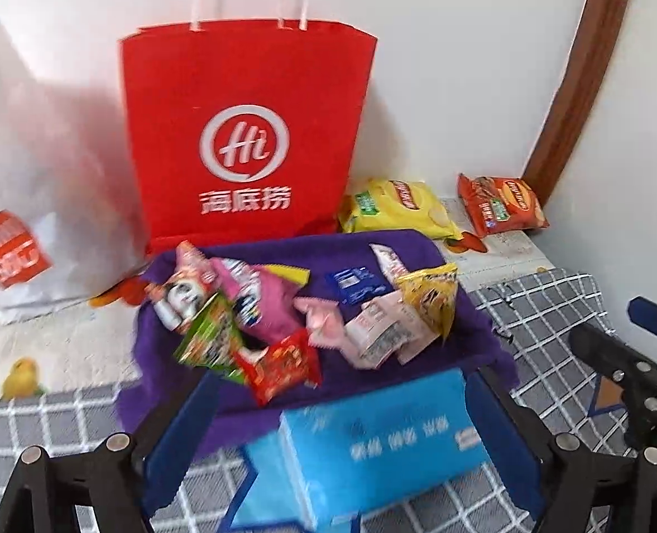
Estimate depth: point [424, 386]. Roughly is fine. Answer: around 25 centimetres
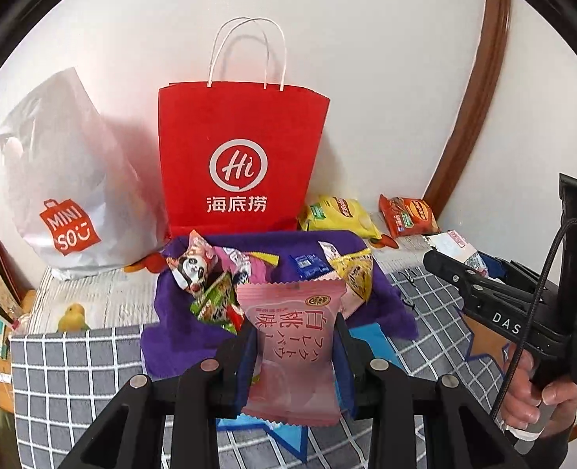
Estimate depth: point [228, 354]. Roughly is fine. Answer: around 8 centimetres
